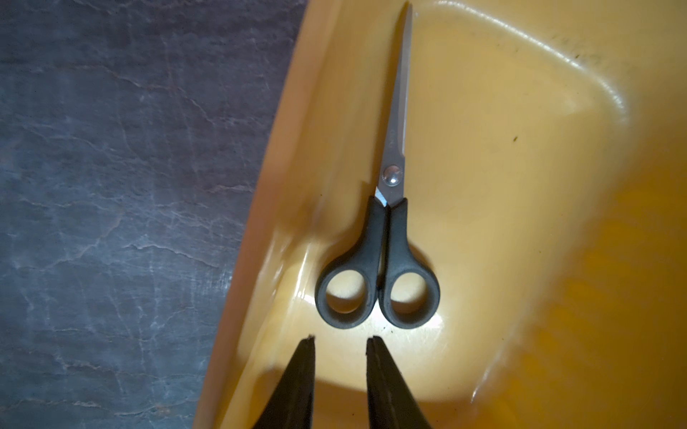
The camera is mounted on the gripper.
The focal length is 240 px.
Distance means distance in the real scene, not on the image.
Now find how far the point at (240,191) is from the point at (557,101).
15.5 cm
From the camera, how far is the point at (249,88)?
10.6 cm
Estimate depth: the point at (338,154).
11.3 cm
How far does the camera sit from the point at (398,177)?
11.2 cm
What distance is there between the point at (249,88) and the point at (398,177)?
7.6 cm
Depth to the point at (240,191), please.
11.7 cm
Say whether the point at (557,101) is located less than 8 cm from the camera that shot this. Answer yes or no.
No
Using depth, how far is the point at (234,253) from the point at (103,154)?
7.1 cm
